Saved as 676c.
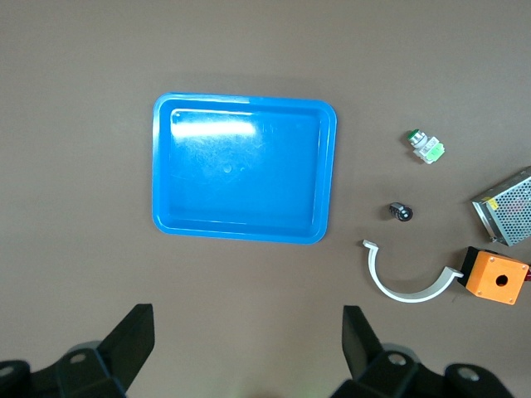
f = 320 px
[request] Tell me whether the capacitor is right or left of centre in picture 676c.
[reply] right
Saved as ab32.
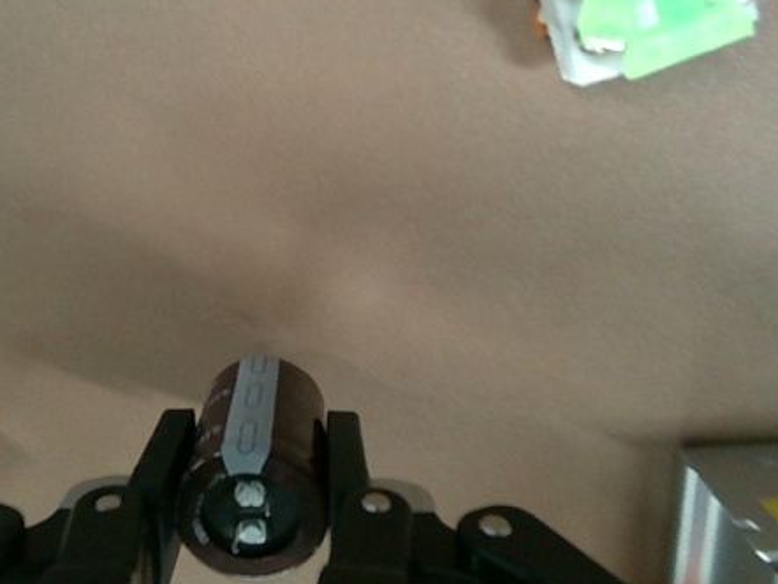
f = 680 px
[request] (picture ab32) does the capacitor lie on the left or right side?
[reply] left
